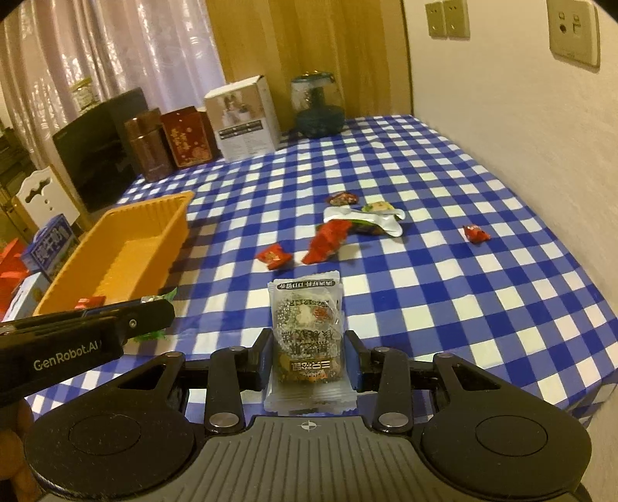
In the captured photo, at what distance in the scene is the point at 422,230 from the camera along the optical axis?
0.360 metres

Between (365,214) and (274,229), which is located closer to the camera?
(365,214)

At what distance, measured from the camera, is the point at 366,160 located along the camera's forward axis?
0.542m

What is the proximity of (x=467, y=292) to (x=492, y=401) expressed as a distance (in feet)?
0.822

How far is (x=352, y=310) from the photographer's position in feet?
0.954

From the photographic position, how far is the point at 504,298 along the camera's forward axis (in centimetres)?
25.6

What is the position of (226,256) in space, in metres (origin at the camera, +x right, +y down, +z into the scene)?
(-0.116, -0.014, 0.398)

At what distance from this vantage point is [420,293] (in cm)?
28.8

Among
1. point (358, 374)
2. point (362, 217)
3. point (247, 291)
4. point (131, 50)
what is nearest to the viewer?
point (358, 374)

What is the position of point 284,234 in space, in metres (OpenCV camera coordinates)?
(-0.034, -0.047, 0.409)

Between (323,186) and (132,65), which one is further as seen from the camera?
(132,65)

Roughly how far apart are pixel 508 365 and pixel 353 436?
0.774 feet

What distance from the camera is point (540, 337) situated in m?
0.211

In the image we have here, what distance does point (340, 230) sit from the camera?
1.075 ft

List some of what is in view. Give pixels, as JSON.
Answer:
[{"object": "clear cookie packet", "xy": [307, 332]}, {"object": "chair", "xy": [42, 194]}]

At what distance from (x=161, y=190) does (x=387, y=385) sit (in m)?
0.717

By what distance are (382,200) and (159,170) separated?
60.9cm

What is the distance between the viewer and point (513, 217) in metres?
0.343
